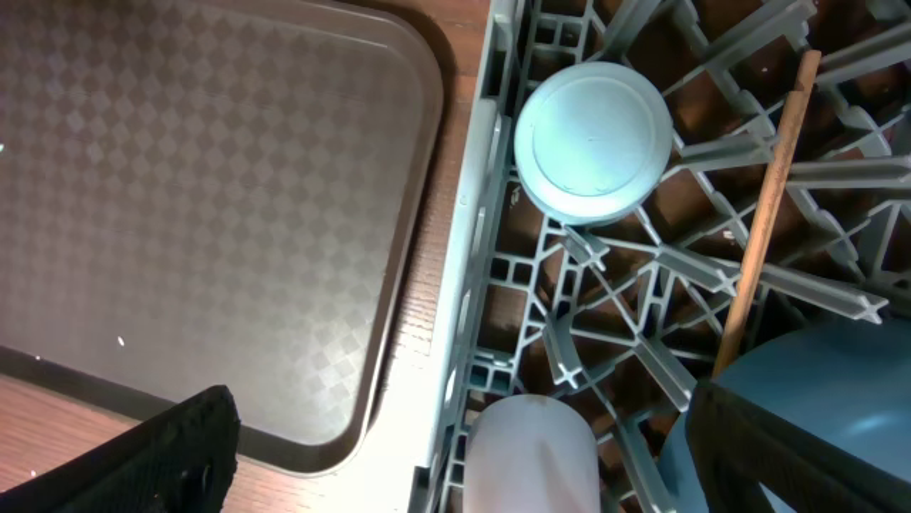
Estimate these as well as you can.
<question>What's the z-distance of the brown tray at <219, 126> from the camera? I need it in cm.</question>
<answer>29.8</answer>
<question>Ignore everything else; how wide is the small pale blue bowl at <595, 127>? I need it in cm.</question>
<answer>5.8</answer>
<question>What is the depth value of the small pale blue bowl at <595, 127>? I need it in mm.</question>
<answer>168</answer>
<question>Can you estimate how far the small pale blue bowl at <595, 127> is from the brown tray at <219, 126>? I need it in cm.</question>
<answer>24.4</answer>
